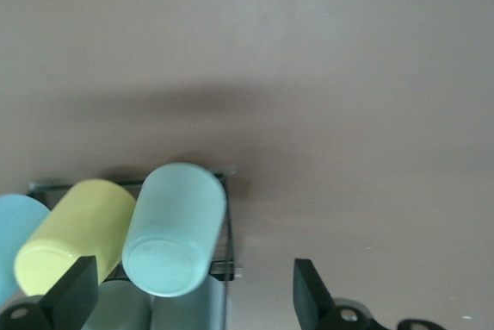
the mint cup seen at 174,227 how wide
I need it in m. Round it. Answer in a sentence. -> The width of the mint cup seen at 174,227 is 0.06 meters.
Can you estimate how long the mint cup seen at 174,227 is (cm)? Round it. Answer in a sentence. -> The span of the mint cup seen at 174,227 along its longest direction is 10 centimeters.
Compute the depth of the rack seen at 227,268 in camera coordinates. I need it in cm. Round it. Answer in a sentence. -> The camera is separated from the rack seen at 227,268 by 39 centimeters.
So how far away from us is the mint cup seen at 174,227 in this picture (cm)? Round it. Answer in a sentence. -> From the lens, the mint cup seen at 174,227 is about 21 centimeters away.
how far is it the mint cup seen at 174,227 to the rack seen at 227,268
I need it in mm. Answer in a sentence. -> The mint cup seen at 174,227 and the rack seen at 227,268 sit about 198 millimeters from each other.
